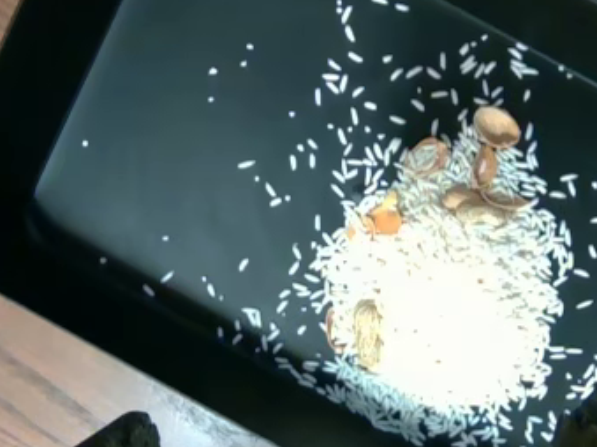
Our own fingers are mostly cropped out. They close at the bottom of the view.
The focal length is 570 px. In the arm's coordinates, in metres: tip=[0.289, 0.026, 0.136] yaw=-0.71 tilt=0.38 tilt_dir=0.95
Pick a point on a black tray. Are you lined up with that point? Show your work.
Black tray: pixel (95, 196)
Where the gripper would land: (362, 294)
Offset right in the picture ≈ -0.115 m
Offset up in the picture ≈ 0.040 m
Picture right, in the arm's axes = (cos(yaw), sin(yaw)) = (cos(-0.71), sin(-0.71)) = (0.758, -0.652)
Picture up, in the arm's axes = (-sin(yaw), cos(yaw)) = (0.652, 0.758)
Move = offset right * picture right + offset up * picture up = -0.115 * (0.758, -0.652) + 0.040 * (0.652, 0.758) = (-0.061, 0.105) m
New position = tip + move = (0.289, 0.026) + (-0.061, 0.105) = (0.228, 0.131) m
Length of the move = sqrt((-0.061)^2 + 0.105^2) = 0.121 m
Lined up (within 0.02 m)? 0.121 >= 0.02, so no
